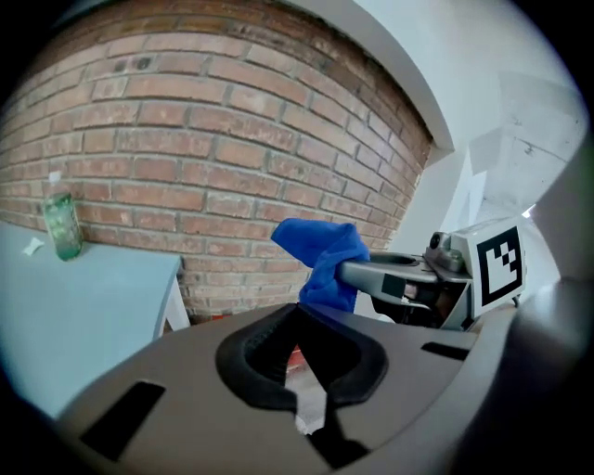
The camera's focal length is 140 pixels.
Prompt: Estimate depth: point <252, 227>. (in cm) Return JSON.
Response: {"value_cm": 37.2}

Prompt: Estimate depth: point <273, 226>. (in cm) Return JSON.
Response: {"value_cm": 39.6}

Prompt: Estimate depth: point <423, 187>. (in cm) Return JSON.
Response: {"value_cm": 59.4}

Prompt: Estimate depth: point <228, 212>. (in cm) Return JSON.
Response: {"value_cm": 32.8}

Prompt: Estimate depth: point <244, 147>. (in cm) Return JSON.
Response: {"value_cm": 27.3}

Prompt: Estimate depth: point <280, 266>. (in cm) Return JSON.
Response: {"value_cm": 47.6}

